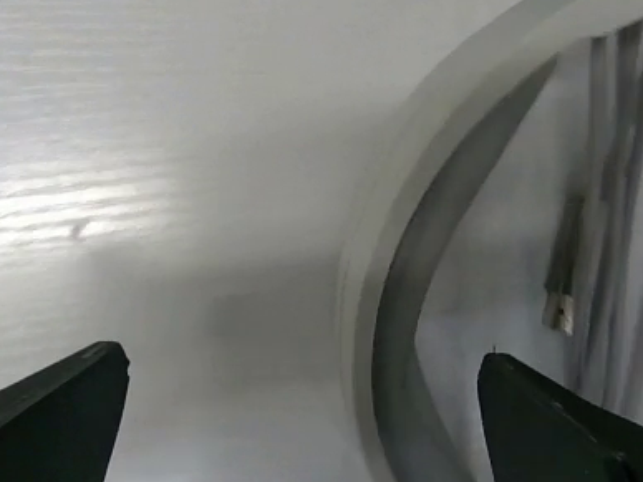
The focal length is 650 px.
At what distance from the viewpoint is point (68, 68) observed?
194 mm

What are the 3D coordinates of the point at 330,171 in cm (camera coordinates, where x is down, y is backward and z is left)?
(-2.2, -20.8, -0.3)

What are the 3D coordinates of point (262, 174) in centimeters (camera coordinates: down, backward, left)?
(-2.0, -20.5, 1.8)

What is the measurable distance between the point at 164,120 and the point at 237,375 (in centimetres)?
8.2

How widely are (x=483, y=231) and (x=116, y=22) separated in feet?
0.429

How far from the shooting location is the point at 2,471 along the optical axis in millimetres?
93

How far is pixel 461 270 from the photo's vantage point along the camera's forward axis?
0.710 feet

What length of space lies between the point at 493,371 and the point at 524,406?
21 mm

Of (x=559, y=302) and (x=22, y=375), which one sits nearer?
(x=22, y=375)

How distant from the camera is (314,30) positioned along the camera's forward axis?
20.5cm

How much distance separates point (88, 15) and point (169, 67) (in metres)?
0.027

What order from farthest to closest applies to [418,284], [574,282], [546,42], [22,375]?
[574,282] → [22,375] → [418,284] → [546,42]

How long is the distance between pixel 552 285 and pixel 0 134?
7.11 inches

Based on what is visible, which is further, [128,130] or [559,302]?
[559,302]

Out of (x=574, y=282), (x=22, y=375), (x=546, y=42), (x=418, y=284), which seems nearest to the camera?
(x=546, y=42)

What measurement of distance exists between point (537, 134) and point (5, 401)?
0.591 feet

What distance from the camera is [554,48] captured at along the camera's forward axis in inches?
5.71

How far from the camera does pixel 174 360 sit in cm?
20.2

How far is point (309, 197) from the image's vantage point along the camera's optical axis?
0.207m

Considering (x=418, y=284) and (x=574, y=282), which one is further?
(x=574, y=282)

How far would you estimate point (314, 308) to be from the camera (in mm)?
209

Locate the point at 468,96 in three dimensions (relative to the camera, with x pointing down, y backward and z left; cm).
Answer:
(-3.2, -14.7, -3.3)

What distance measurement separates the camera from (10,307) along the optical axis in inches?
7.62
